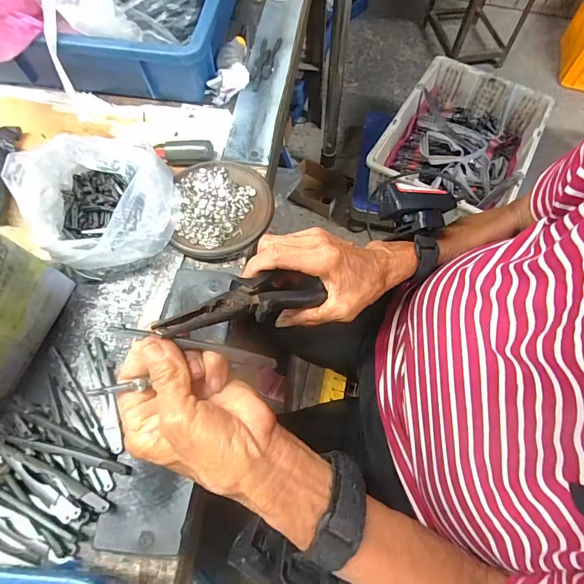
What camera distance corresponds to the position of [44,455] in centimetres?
29.6

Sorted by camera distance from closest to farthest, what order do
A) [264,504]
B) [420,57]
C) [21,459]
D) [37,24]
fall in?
[264,504] < [21,459] < [37,24] < [420,57]

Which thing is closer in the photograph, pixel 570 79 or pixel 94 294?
pixel 94 294

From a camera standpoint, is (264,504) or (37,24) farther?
(37,24)

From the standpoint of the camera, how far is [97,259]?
0.337 m

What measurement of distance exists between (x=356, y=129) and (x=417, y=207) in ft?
3.673

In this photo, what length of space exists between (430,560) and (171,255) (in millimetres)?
319

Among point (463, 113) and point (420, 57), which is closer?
point (463, 113)

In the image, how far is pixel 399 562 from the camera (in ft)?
0.734

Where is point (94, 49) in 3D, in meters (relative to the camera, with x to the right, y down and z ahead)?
(-0.202, -0.252, 0.396)

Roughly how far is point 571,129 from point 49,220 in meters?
1.636

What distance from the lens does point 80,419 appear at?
1.028ft

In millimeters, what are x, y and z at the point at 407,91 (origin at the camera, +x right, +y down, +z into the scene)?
(438, -756, 1344)

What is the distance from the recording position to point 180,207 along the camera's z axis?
377mm

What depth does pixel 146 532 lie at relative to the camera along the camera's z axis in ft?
0.901

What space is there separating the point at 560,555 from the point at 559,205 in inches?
8.62

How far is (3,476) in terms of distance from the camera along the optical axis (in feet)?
0.965

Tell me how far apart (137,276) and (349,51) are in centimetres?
147.9

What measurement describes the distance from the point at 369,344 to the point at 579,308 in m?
0.226

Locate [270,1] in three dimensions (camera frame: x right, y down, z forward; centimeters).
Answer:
(-2.8, -41.9, 52.7)

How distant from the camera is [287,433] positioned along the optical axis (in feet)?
0.780

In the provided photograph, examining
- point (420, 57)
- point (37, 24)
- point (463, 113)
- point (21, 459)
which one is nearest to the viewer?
point (21, 459)

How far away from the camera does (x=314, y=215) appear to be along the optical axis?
3.782 ft
